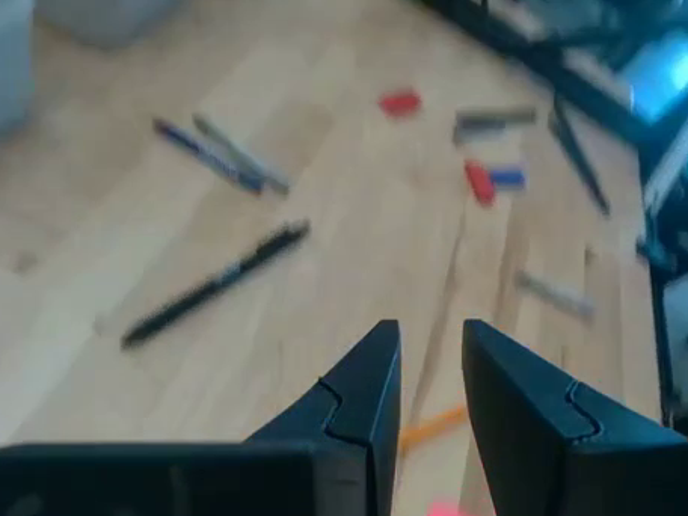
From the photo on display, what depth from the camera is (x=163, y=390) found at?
0.886 ft

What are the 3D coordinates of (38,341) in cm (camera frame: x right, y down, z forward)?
(-15.4, 4.2, 26.0)

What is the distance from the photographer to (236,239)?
0.34 meters

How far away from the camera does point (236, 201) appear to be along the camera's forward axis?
1.151ft

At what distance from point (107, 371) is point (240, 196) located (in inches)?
5.71

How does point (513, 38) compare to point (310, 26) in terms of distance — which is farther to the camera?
point (513, 38)

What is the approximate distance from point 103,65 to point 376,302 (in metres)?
0.26

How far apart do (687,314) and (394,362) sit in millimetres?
2315

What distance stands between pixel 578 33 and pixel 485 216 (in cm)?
32.0

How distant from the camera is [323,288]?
13.42 inches

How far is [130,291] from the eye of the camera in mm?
290

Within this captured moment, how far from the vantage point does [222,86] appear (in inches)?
15.95

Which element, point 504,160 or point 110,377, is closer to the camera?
point 110,377

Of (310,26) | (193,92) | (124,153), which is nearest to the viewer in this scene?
(124,153)

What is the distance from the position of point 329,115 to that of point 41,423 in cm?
31.1

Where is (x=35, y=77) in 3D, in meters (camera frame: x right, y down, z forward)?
(-0.204, -0.120, 0.342)

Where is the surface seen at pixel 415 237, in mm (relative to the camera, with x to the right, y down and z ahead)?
(60, -17, 399)

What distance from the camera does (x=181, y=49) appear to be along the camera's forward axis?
41.0cm

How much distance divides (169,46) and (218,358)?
26.6 centimetres

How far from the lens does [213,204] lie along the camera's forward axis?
1.123ft

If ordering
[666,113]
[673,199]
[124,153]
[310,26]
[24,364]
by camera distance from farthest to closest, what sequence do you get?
[673,199]
[666,113]
[310,26]
[124,153]
[24,364]

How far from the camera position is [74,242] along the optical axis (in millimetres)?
294
